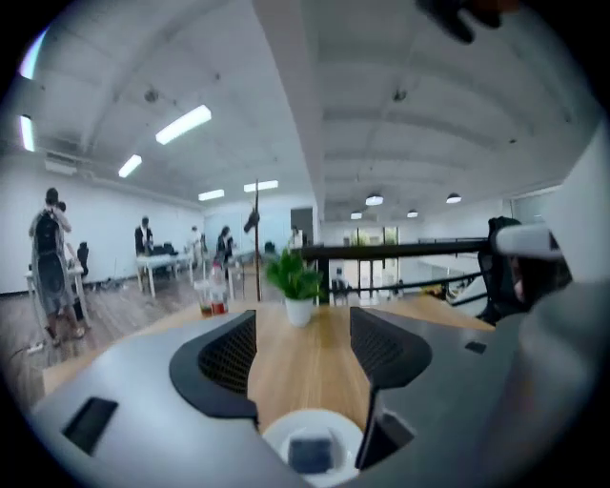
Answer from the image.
(1) what's the real distance the spot at pixel (x=328, y=121) to the plant at (x=297, y=283)
(in metres) Return JSON.
Solution: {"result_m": 3.73}
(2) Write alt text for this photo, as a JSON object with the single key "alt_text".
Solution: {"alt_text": "Fisheye view from a gripper over a wooden table with a potted plant and a white plate, in a large white room with people standing at tables in the background."}
(3) Now determine: the plant at (x=297, y=283) or the spot at pixel (x=180, y=186), which is farther from the camera? Return JSON.
Solution: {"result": "spot at pixel (x=180, y=186)"}
(4) Kindly provide the distance between the spot at pixel (x=290, y=295) and the spot at pixel (x=273, y=133). (in metres) Return JSON.
Solution: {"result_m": 3.92}
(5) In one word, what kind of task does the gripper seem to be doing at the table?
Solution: Manipulation
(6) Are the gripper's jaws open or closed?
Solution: The gripper's jaws are open.
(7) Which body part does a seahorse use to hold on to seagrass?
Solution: Its tail
